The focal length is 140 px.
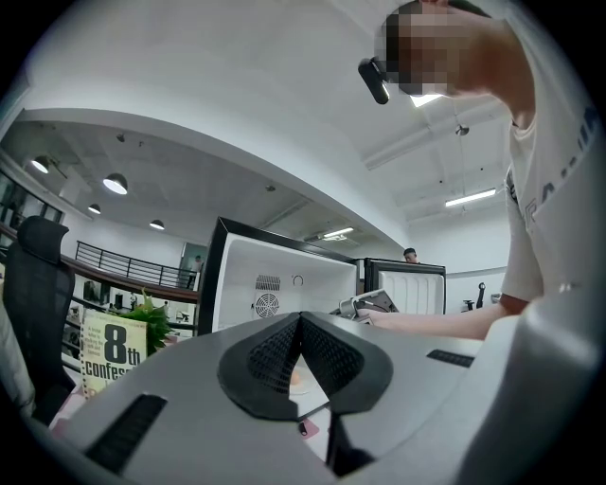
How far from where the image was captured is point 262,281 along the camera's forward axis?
17.72 inches

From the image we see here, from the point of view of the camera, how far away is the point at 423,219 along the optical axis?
367.4 cm

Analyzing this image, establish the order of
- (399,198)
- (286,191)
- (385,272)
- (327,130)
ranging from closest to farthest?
(385,272) < (327,130) < (286,191) < (399,198)

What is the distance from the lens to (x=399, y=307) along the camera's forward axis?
0.381 m

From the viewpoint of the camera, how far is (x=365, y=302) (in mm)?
253

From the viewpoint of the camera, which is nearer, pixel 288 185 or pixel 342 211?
pixel 288 185

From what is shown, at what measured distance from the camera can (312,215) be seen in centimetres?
388.8

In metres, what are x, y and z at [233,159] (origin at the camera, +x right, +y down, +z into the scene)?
(-0.625, -0.784, 1.154)

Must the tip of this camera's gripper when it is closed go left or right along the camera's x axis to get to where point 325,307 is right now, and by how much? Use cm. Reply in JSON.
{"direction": "right", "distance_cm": 7.7}

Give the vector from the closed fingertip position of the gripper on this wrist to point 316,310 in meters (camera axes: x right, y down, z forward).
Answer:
(0.051, 0.189, 0.380)

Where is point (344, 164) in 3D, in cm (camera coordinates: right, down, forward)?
(71.6, -130.3, 212.3)

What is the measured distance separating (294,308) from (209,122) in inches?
61.54

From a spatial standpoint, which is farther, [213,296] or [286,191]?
[286,191]

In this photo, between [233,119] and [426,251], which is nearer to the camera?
[233,119]

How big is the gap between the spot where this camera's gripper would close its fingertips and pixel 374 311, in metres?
0.178

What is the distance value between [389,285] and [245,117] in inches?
71.26

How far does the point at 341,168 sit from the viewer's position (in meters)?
2.046

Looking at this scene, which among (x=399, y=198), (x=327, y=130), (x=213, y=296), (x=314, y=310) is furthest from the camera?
(x=399, y=198)

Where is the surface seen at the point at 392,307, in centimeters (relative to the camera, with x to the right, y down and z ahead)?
(18.9, 13.2, 25.1)

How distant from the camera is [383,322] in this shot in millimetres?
193

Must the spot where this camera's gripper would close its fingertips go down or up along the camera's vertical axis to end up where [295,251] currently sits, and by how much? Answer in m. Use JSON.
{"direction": "up", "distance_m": 0.037}

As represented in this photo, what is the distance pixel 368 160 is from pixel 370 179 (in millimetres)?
390

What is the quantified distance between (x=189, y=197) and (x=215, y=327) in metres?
4.057

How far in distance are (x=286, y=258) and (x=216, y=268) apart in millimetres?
170

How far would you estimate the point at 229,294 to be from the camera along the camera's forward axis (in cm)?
37.9

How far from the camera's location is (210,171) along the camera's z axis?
2328 millimetres

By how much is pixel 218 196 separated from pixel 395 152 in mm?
3906
